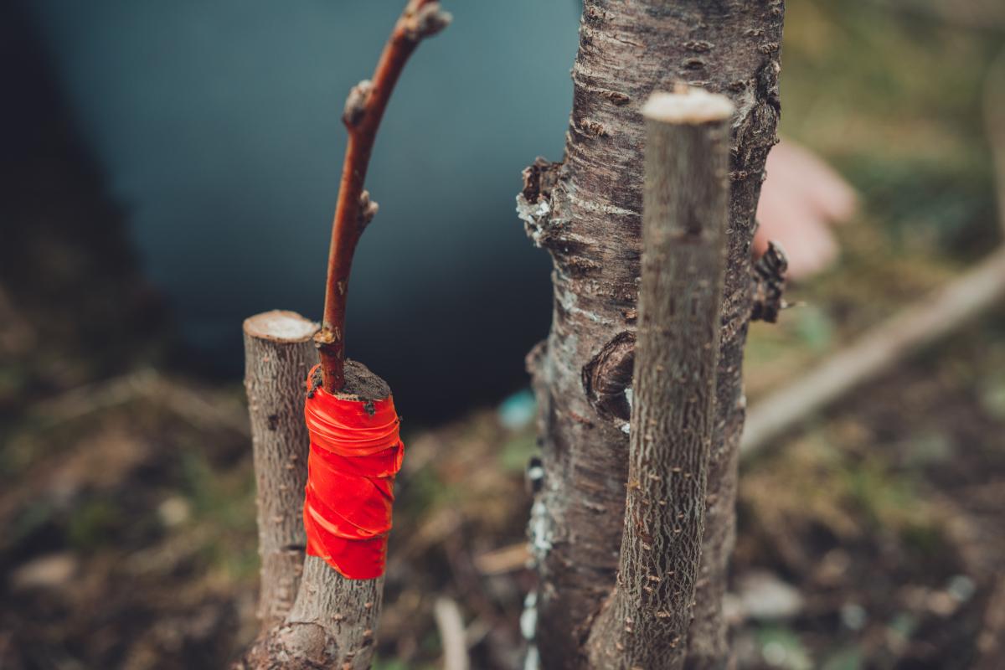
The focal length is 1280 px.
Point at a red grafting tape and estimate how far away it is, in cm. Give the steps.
Pixel: (350, 480)
Opposite edges: (316, 366), (352, 579)
Size in the image = sqrt((352 - 316)^2 + (579 - 366)^2) = 216 px
Actual size: about 6.1 cm
Distance from the camera = focal length * actual size / size in the image = 1280 * 6.1 / 216 = 36.1 cm
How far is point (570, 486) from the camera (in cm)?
41.5
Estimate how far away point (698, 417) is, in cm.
32.7
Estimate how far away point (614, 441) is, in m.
0.396
